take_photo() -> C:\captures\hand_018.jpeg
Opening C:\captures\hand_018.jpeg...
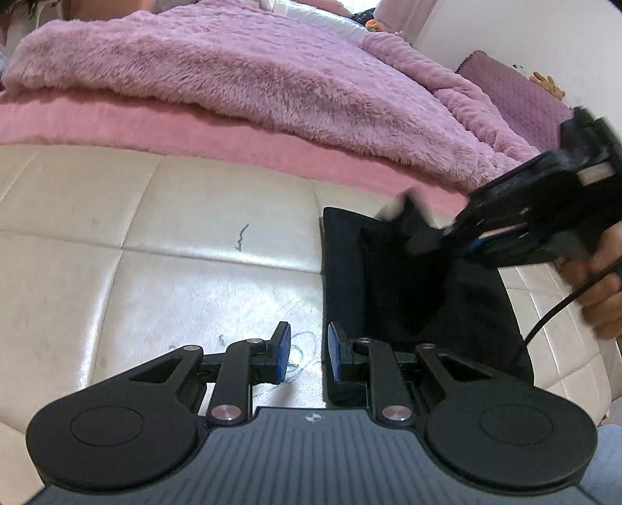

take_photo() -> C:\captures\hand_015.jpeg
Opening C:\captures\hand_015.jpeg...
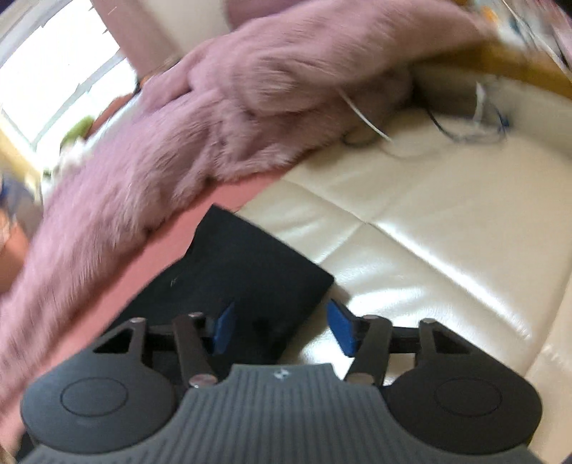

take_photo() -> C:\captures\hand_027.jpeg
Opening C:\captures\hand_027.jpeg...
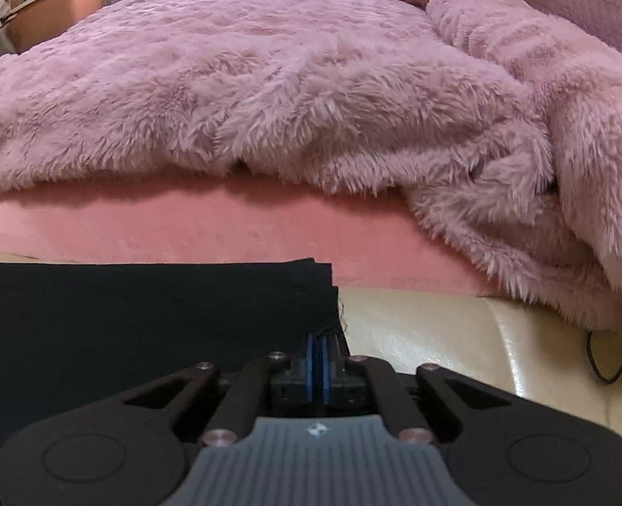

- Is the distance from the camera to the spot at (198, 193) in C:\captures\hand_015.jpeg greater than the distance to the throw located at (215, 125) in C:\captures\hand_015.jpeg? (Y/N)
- Y
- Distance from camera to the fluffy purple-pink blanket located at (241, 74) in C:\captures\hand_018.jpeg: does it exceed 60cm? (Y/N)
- N
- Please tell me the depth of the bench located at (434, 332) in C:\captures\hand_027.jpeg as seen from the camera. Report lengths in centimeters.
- 19.5cm
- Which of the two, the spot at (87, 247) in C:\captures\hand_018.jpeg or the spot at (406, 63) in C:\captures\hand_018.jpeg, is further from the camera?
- the spot at (406, 63) in C:\captures\hand_018.jpeg
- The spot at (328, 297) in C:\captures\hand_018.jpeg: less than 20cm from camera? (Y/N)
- N
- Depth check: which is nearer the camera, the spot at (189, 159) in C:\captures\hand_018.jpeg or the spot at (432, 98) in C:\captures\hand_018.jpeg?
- the spot at (189, 159) in C:\captures\hand_018.jpeg
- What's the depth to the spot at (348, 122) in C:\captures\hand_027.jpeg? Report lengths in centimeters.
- 20.5cm
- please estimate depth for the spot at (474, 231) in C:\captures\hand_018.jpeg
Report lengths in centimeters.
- 20.7cm
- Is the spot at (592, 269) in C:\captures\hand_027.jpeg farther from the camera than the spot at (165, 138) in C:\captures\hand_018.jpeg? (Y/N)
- N
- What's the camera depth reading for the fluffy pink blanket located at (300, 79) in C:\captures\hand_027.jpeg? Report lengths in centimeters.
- 20.5cm
